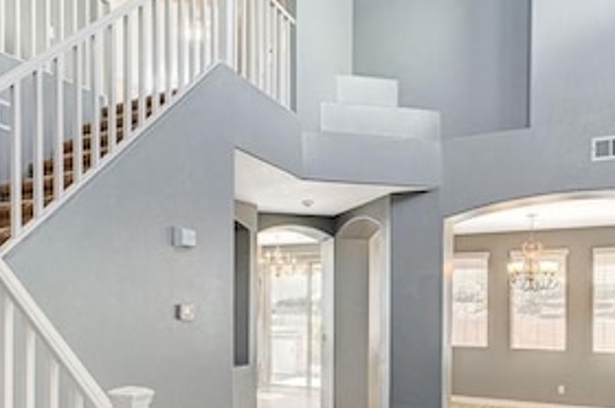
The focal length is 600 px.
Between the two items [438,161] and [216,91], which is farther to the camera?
[438,161]

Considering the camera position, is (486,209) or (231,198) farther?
(486,209)

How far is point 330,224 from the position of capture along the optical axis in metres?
7.57

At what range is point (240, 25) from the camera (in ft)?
15.8

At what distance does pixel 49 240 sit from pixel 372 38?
5121 millimetres

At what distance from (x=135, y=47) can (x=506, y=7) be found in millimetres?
4418

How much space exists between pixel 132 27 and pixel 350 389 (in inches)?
209

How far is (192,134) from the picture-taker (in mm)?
3814

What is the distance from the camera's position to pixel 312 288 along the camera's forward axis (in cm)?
1019

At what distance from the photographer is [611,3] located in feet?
18.5

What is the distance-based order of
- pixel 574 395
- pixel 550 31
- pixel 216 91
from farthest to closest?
pixel 574 395
pixel 550 31
pixel 216 91

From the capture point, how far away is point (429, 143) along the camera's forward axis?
6.06m

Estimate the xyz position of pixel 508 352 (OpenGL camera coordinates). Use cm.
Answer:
(295, -226, -899)

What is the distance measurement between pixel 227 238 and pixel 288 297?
21.5 feet

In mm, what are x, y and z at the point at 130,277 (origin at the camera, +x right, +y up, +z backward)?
(-991, -415, -3200)

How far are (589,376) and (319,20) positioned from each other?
6085mm

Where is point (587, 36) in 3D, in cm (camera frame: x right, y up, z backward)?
(231, 134, -565)

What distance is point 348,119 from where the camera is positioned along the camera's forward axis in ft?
19.6

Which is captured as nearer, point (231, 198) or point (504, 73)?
point (231, 198)

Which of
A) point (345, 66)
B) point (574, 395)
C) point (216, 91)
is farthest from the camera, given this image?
point (574, 395)

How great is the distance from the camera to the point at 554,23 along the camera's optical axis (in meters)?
5.79

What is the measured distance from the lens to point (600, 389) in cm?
838

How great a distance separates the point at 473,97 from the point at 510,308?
3.80 meters
